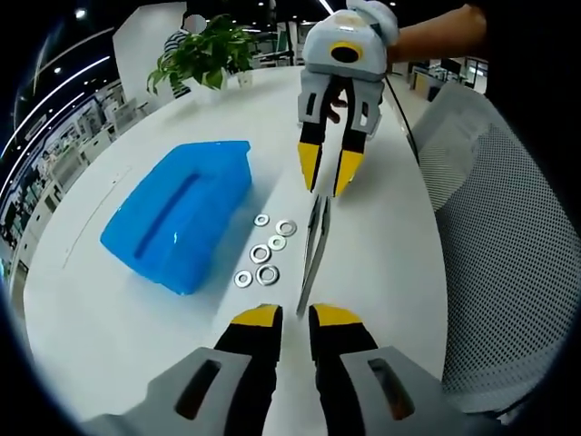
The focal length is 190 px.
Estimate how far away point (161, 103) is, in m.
1.85
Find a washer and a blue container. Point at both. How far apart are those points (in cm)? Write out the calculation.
Washer: pixel (265, 282), depth ≈ 14.7 cm
Blue container: pixel (166, 231), depth ≈ 18.5 cm
Gap in the image plane ≈ 12.9 cm
Depth gap = 18.5 - 14.7 = 3.8 cm
Total distance = sqrt(gap in the image plane^2 + depth gap^2) = sqrt(12.9^2 + 3.8^2) = 13.4 cm
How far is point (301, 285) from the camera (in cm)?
14.4
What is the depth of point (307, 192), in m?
0.21
